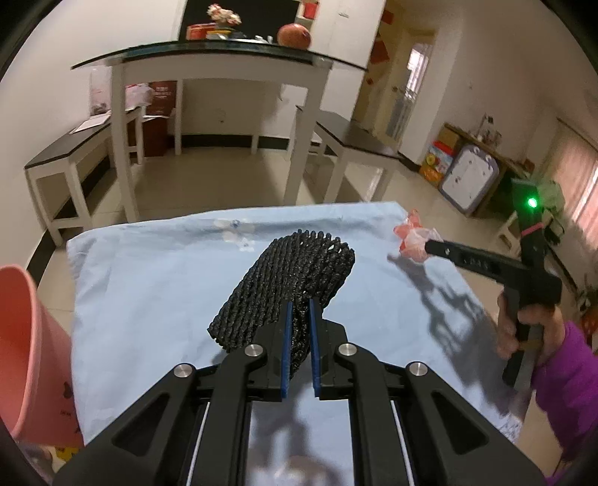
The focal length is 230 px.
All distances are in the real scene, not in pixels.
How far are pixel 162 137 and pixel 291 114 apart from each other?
1008mm

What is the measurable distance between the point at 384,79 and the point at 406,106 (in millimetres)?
536

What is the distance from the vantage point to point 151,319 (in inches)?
6.69

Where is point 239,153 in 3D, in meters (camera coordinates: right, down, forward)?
(-0.460, -0.701, 1.603)

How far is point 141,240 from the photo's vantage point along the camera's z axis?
21.6 centimetres

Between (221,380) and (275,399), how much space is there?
0.066 ft

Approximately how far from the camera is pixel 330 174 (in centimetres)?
166.9

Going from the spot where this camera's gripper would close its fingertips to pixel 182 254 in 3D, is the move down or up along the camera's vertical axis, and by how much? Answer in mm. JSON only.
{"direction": "up", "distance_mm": 26}

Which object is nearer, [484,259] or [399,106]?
[484,259]

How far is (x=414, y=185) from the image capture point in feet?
6.70

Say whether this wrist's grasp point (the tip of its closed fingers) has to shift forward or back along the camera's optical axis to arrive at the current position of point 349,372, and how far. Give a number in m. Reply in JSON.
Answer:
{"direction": "back", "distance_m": 0.060}

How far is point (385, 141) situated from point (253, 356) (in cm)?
335.1

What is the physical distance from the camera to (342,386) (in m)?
0.06

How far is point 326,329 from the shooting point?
94 millimetres

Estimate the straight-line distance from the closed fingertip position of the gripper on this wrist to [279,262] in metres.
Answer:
0.03

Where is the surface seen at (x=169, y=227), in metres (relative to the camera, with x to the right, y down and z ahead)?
(-0.152, -0.022, 0.237)

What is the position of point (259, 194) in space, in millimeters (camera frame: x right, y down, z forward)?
(-229, -295, 1267)

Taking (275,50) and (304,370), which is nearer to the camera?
(304,370)

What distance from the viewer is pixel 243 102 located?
1.46 metres

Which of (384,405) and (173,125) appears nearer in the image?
(384,405)

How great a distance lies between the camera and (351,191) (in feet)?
5.10

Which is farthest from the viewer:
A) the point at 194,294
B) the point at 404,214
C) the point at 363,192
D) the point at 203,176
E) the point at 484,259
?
the point at 363,192

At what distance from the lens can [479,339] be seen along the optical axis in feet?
0.72

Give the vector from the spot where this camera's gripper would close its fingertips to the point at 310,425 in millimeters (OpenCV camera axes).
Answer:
(9, 105, 10)

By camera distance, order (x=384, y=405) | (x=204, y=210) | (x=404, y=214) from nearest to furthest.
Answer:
(x=384, y=405)
(x=404, y=214)
(x=204, y=210)

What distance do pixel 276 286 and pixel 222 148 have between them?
5.839 feet

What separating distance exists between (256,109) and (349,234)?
64.62 inches
